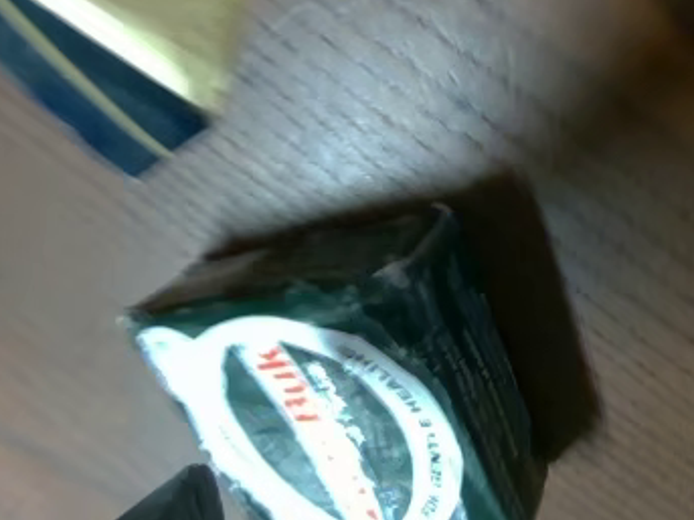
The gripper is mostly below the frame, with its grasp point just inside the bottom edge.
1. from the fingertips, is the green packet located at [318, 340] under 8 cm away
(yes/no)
yes
